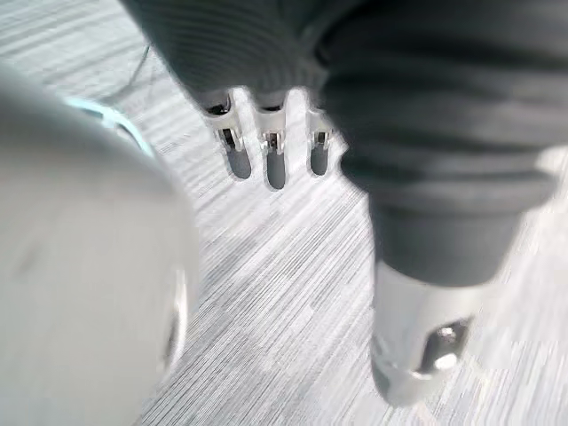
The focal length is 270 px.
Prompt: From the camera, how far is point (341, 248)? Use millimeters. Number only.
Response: 725

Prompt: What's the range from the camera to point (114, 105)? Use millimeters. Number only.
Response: 488

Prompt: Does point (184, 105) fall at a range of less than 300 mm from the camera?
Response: No

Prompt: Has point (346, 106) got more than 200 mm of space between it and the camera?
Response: No

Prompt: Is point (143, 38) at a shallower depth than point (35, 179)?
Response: No

